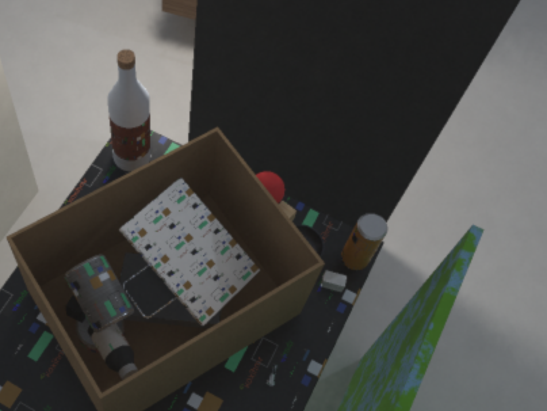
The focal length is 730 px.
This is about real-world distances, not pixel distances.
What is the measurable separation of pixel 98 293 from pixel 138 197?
0.21 m

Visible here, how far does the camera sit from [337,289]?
136.3 centimetres

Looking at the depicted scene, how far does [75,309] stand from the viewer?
3.918 ft

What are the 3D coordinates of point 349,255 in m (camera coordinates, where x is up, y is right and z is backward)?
(-0.093, 0.138, -1.357)

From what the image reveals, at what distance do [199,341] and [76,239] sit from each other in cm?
31.7

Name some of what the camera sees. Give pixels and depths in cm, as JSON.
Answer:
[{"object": "can", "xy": [99, 293], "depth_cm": 111.9}, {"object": "bottle", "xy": [129, 115], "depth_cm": 127.2}]

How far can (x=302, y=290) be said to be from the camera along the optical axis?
1.21m

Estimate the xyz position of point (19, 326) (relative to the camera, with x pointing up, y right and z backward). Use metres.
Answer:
(-0.216, -0.452, -1.246)

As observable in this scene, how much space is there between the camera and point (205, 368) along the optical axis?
1.23m

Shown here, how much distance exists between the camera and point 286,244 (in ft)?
4.01

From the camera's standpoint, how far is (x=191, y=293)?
1.17 metres

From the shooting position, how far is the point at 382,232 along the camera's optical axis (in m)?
1.29

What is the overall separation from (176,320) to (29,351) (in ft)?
0.89

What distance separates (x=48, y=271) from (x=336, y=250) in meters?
0.54

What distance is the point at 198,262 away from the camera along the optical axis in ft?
3.90
